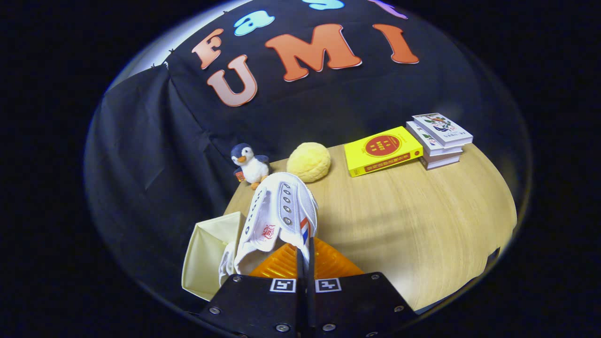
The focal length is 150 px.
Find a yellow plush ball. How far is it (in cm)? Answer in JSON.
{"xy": [307, 165], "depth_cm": 51.9}
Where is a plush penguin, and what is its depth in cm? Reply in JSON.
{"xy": [253, 163], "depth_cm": 64.9}
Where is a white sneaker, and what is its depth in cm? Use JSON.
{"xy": [282, 211], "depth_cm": 14.3}
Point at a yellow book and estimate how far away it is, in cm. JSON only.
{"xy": [391, 147], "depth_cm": 45.6}
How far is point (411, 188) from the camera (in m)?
0.37
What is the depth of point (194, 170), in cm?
84.1
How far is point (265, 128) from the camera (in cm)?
78.5
